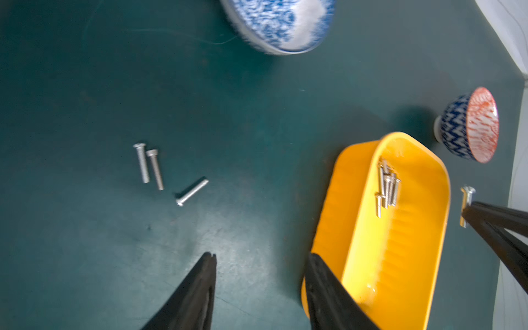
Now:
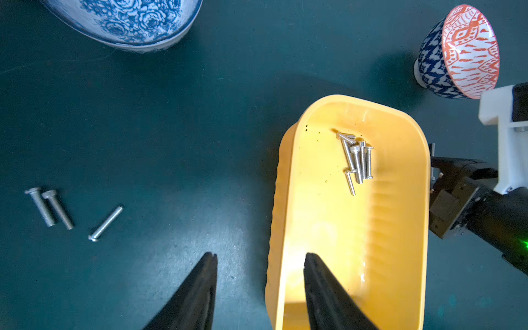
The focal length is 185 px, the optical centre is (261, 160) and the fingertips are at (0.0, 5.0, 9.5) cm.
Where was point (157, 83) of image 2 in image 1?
[255, 78]
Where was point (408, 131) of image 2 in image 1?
[439, 175]
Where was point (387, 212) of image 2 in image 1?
[403, 237]
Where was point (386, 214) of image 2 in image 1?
[401, 238]
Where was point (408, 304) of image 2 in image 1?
[413, 315]
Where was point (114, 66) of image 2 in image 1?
[226, 54]
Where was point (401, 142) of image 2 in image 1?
[428, 182]
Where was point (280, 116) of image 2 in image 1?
[339, 134]
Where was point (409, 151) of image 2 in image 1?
[433, 191]
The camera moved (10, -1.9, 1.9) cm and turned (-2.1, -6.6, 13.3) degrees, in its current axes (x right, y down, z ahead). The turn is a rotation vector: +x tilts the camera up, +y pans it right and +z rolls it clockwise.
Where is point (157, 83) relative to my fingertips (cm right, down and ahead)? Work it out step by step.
In image 1: (255, 78)
Lens distortion: small
With the camera's turn undone = (255, 78) rotated by (2.1, 6.6, -13.3) degrees = (256, 71)
Disparity in x = 256 - 157 = 99 px
Pixels from centre = 256 - 261 = -5 px
Depth = (focal length * move right - pixels from centre * move ahead) / disparity = (185 * 10 - (-5) * 1.9) / 99 = (1850 - (-9.5)) / 99 = 1859.5 / 99 = 18.8 cm
Right of the camera ~ -10.6 cm
Down from the camera ~ -7.3 cm
From the fingertips = (right, down, depth) - fingertips = (-10.6, -7.3, 18.8) - (0.0, 5.0, 9.5) = (-10.6, -12.3, 9.3) cm
Would the fingertips close on that exact spot? no
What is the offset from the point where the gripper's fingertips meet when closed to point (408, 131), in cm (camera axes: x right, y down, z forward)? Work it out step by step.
In image 1: (439, 175)
Lens distortion: small
With the camera's turn undone = (439, 175) rotated by (2.1, 6.6, -13.3) degrees = (483, 120)
Disparity in x = 483 - 408 = 75 px
Pixels from centre = 483 - 261 = 222 px
Depth = (focal length * move right - pixels from centre * move ahead) / disparity = (185 * 10 - 222 * 1.9) / 75 = (1850 - 421.8) / 75 = 1428.2 / 75 = 19.0 cm
Right of the camera ~ 15.1 cm
Down from the camera ~ -2.8 cm
From the fingertips = (right, down, depth) - fingertips = (15.1, -2.8, 19.0) - (0.0, 5.0, 9.5) = (15.1, -7.8, 9.5) cm
Would the fingertips close on that exact spot? no
